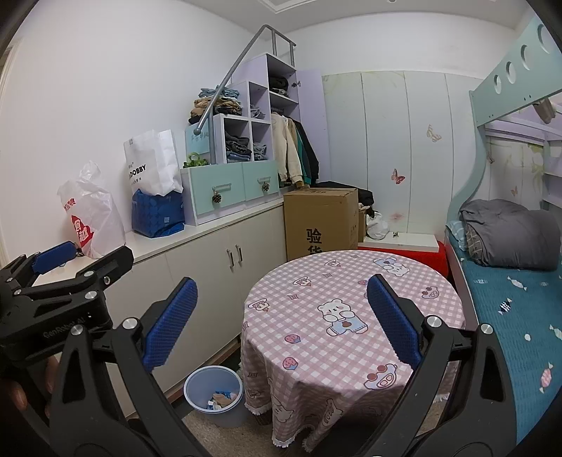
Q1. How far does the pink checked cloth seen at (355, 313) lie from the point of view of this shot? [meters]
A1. 0.443 meters

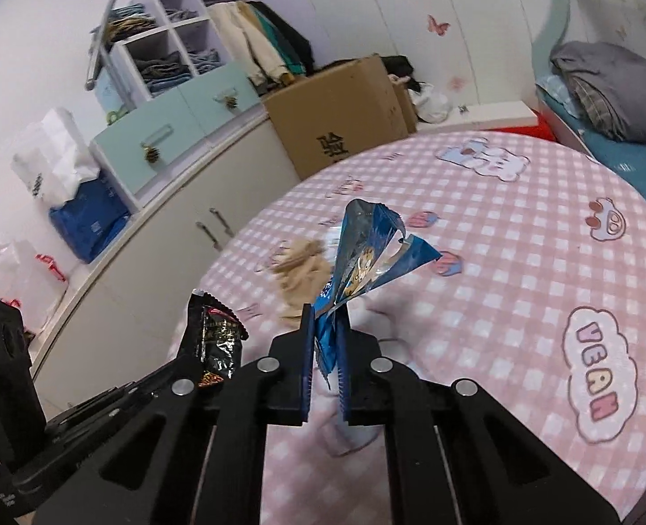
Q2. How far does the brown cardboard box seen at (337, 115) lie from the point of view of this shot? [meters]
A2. 0.916 meters

